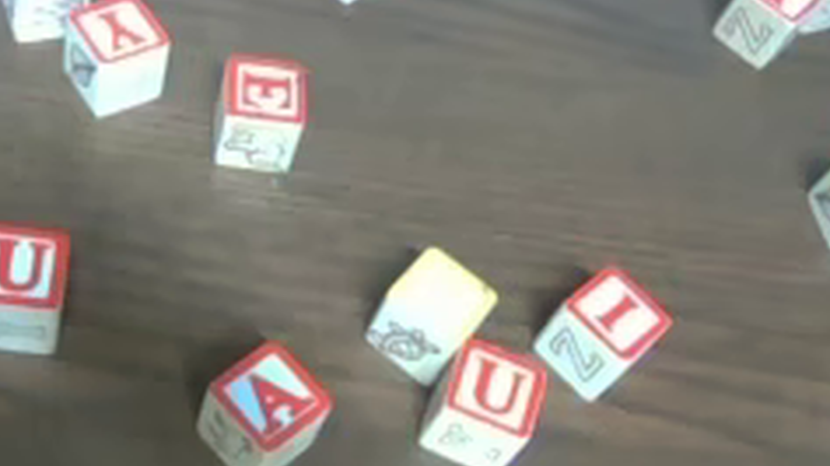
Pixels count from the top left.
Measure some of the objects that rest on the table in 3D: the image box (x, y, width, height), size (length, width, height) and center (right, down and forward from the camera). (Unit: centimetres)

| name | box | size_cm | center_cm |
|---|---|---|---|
| wooden picture block | [368, 249, 129, 136] | [3.1, 3.0, 3.2] | [0.4, 3.2, 41.1] |
| wooden picture block | [214, 53, 94, 119] | [3.2, 3.1, 3.1] | [-6.2, -4.5, 44.1] |

